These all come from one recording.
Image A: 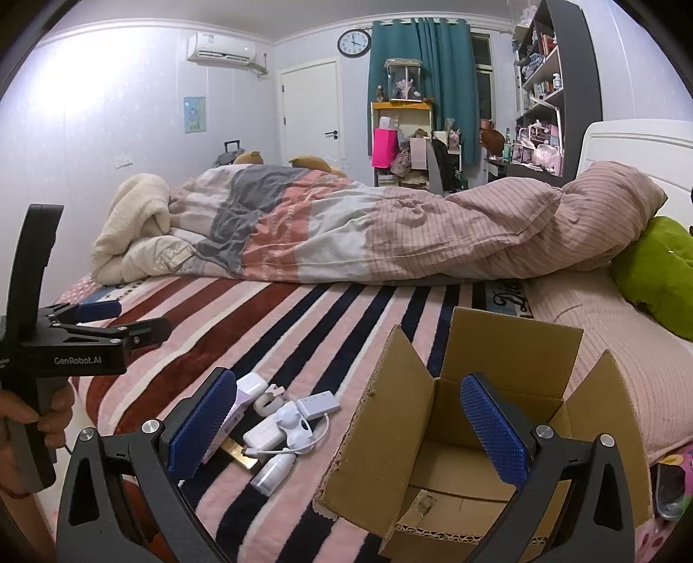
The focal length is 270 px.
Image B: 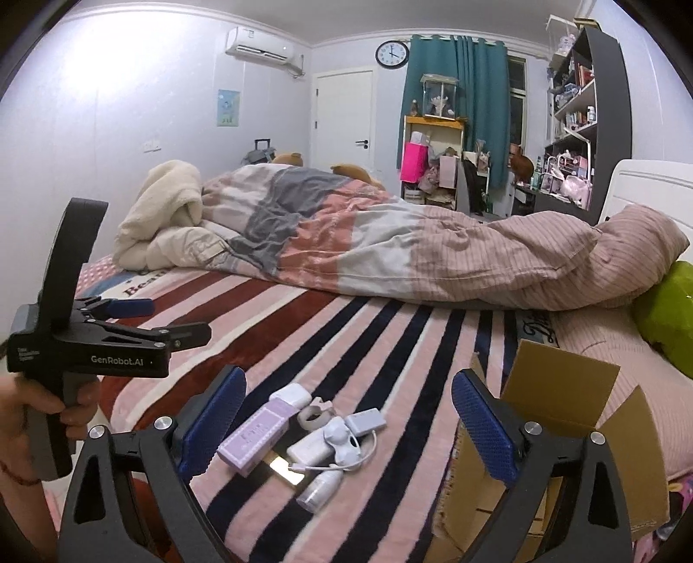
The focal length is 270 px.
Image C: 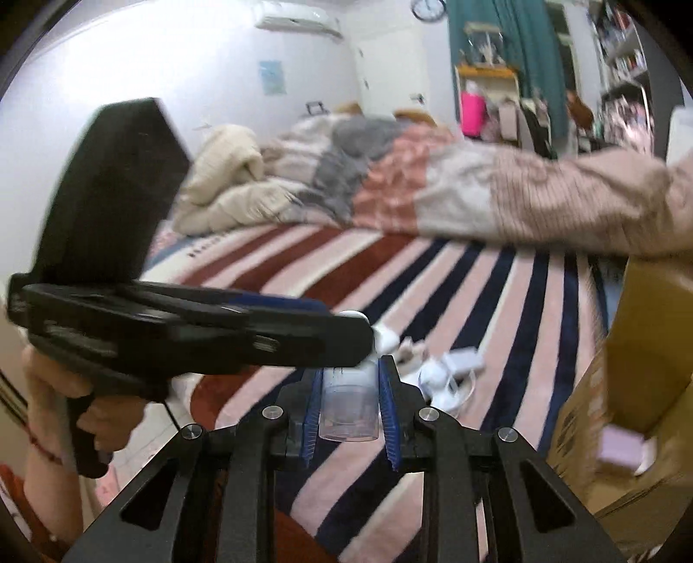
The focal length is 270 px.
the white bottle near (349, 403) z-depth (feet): 0.3
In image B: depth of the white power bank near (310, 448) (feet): 0.9
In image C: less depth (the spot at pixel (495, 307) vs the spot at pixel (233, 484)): spot at pixel (233, 484)
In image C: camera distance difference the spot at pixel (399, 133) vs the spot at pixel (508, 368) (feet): 1.2
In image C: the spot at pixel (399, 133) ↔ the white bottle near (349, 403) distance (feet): 2.5
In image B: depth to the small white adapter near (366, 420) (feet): 1.0
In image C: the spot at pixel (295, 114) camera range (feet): 7.3
